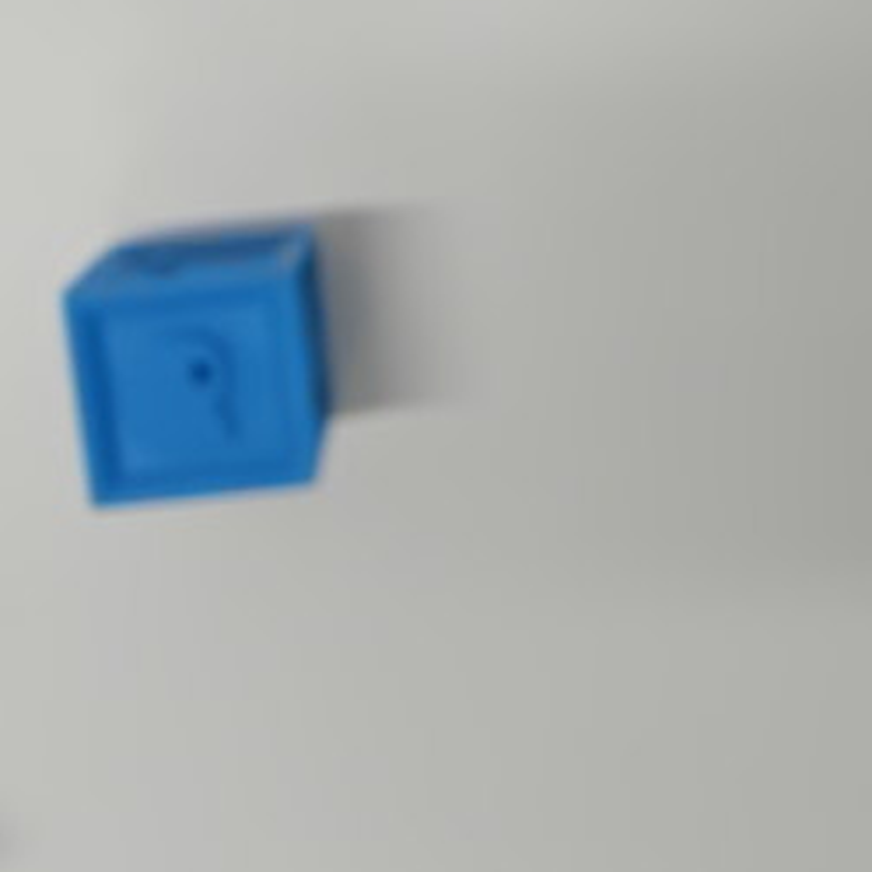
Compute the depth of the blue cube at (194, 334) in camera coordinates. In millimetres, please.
Estimated at 414 millimetres.

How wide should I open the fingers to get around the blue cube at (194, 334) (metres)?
Maybe 0.06 metres.

